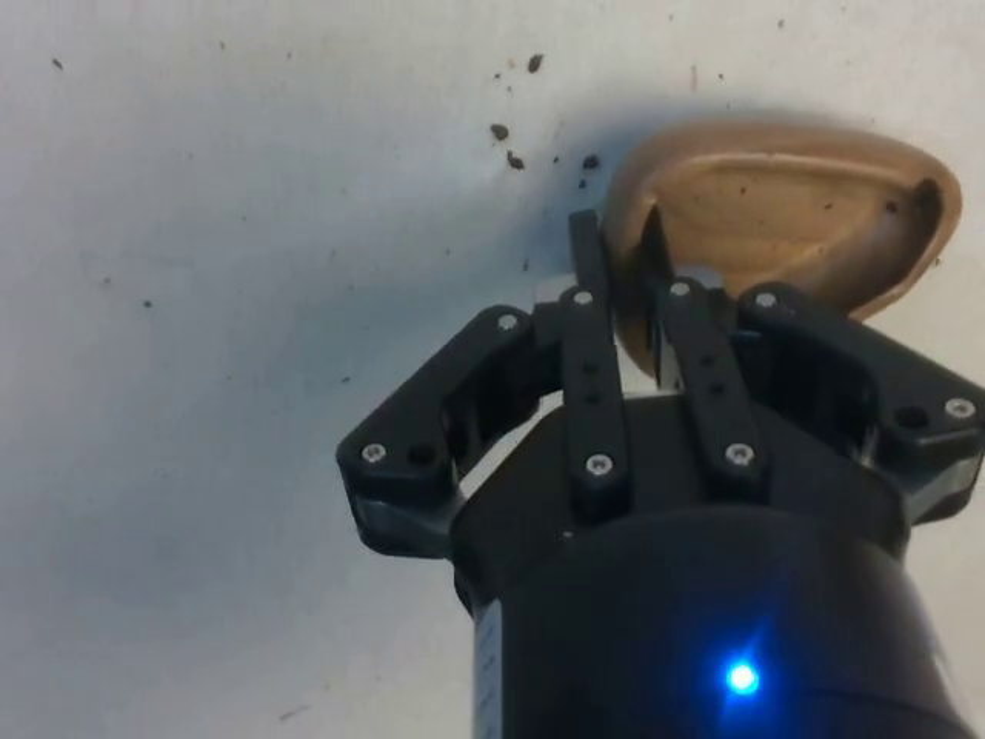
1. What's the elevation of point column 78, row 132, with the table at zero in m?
0.000 metres
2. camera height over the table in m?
0.247 metres
